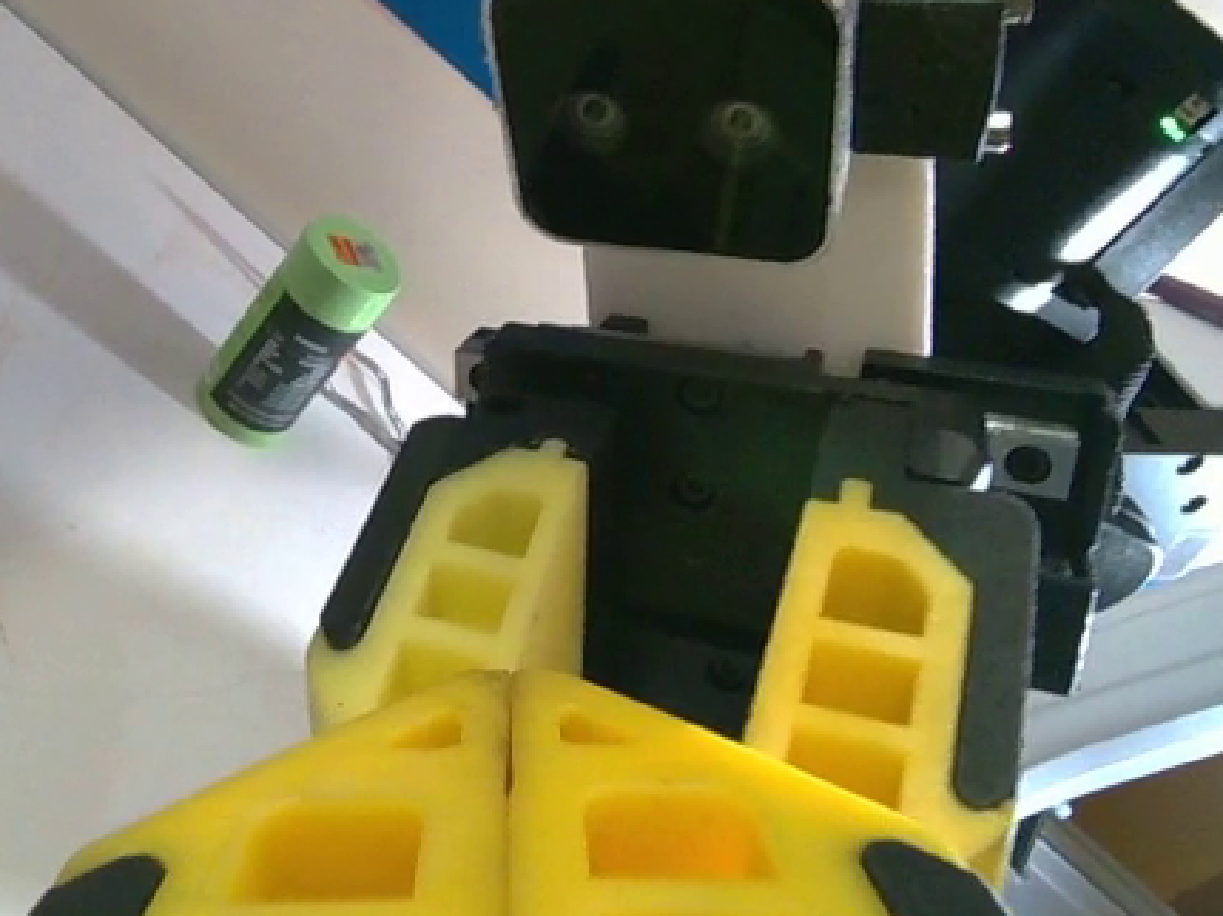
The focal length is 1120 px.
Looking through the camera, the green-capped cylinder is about 47.6 centimetres away.
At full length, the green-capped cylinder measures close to 11.6 centimetres.
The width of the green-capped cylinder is 4.7 centimetres.
